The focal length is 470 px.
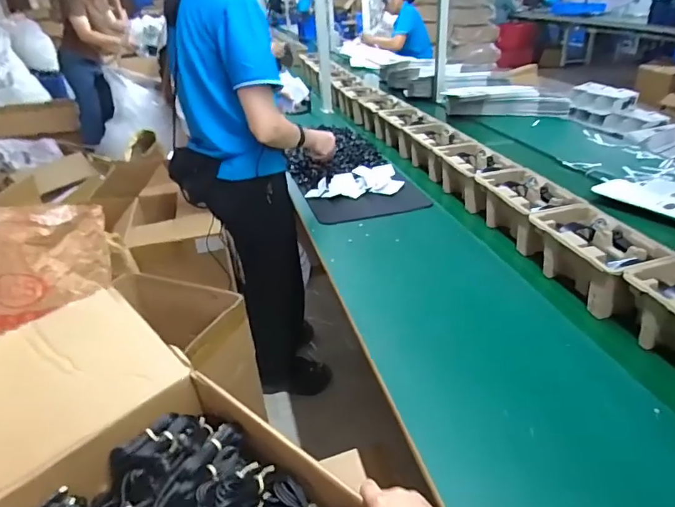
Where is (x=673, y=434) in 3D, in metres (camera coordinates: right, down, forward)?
(0.444, 0.239, 0.589)

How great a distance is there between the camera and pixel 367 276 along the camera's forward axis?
42.14 inches

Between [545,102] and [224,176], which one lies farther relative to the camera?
[545,102]

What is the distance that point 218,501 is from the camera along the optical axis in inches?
21.72

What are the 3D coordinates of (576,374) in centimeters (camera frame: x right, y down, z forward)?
(38.6, 19.5, 73.2)

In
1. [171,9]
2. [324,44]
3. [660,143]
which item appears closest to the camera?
[171,9]

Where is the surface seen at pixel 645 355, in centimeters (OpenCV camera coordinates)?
(48.6, 16.1, 70.8)

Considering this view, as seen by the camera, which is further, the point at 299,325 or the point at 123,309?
the point at 299,325

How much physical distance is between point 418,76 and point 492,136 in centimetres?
70.5

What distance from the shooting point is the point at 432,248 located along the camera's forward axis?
101.8 centimetres

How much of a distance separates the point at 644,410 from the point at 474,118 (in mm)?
1602

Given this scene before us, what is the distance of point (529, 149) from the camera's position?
1686 millimetres

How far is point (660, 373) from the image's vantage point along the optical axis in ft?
2.23

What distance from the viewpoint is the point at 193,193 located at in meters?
1.27

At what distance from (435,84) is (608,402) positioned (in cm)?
186.9

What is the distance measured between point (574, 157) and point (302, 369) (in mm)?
1157

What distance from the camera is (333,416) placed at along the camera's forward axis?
1377mm

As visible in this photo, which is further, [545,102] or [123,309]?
[545,102]

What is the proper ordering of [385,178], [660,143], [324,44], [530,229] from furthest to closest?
[660,143] > [324,44] > [385,178] > [530,229]

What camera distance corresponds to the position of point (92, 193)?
242.2 centimetres

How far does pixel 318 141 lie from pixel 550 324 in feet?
2.61

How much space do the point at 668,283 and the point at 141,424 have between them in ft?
2.60

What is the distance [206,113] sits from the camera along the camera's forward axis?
1113mm
